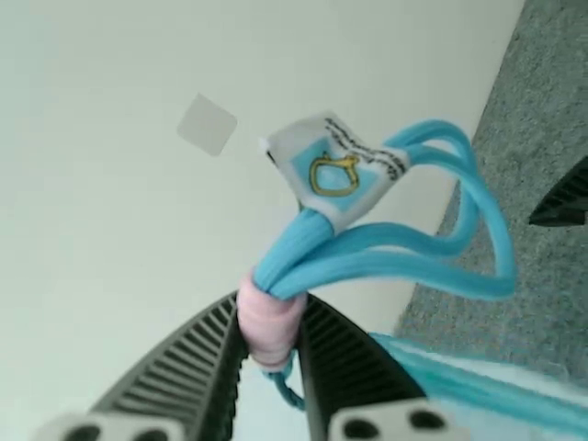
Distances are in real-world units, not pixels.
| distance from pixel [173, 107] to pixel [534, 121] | 43.8 centimetres |
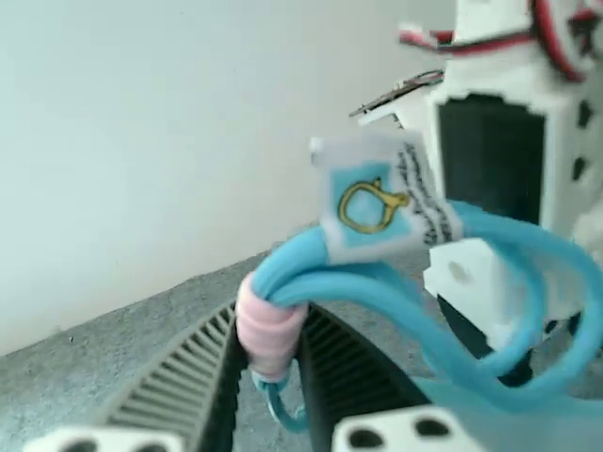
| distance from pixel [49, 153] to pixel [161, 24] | 16.8 centimetres |
